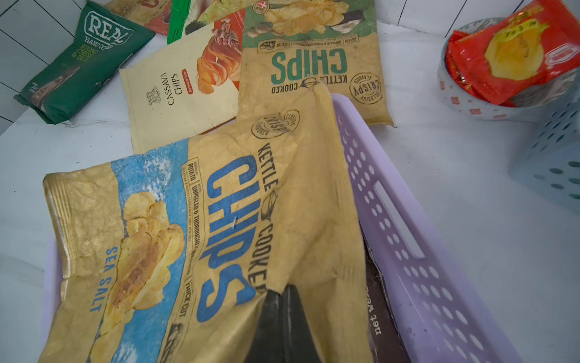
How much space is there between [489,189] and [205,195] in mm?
302

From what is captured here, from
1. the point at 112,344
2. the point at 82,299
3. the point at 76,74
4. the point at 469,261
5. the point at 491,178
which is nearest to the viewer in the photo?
the point at 112,344

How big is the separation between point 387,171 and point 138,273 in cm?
22.1

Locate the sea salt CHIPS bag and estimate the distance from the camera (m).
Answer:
[188, 236], 0.160 m

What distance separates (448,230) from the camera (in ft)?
0.729

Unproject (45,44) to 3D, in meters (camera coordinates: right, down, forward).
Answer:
(-0.522, -0.282, 0.446)

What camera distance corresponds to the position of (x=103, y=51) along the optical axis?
43.4 cm

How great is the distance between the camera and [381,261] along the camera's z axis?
22.0 cm

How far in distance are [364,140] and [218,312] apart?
6.61 inches

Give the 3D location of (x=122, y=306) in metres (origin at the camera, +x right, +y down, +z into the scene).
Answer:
(-0.121, 0.089, 0.154)

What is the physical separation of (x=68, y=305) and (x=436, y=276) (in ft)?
0.954

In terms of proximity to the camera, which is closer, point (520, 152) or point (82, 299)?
point (82, 299)

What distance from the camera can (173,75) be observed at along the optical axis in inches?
14.28

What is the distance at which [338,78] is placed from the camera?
0.277m

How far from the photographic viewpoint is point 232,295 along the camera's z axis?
0.304 ft

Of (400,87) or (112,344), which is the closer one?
(112,344)

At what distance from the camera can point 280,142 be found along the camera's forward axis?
5.64 inches

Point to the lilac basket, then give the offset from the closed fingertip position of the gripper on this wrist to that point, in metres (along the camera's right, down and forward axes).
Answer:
(408, 239), offset (0.109, -0.004, 0.080)

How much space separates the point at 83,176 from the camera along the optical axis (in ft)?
0.630
